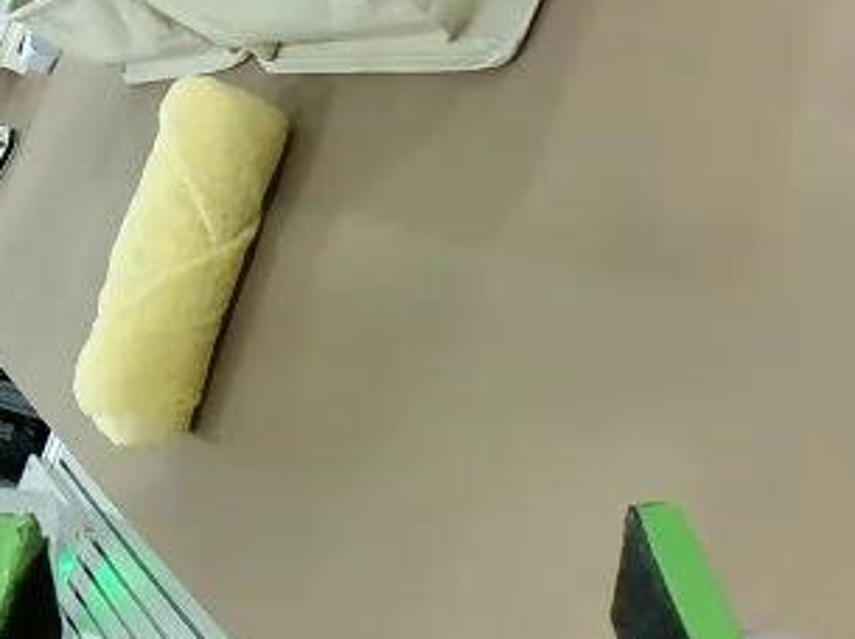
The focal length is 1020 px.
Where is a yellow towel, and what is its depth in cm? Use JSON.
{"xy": [197, 205], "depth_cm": 59.0}
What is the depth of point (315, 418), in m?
0.51
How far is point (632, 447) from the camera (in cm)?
35.1
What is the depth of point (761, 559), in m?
0.29
